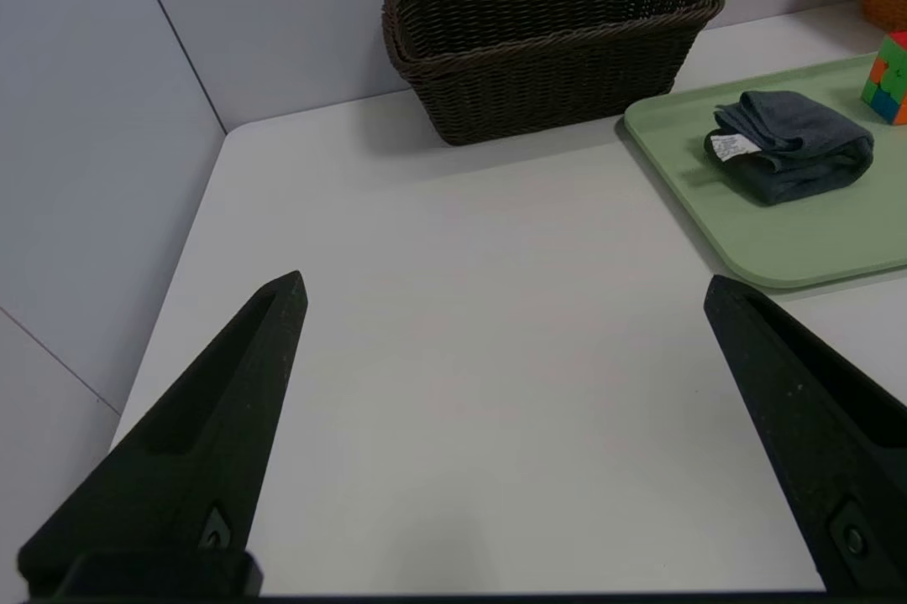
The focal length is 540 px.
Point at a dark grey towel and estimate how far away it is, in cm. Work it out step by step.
Position in the image: (815, 156)
Endpoints: (714, 114), (850, 182)
Span in the image = sqrt((850 - 714)^2 + (182 - 114)^2) = 152 px
Real span ≈ 11.2 cm
Depth = focal length * real span / span in the image = 540 * 11.2 / 152 = 39.8 cm
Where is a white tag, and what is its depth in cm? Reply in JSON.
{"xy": [733, 145], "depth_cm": 41.0}
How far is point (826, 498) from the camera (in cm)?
8.2
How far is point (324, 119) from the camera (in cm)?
63.1
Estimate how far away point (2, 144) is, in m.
0.322
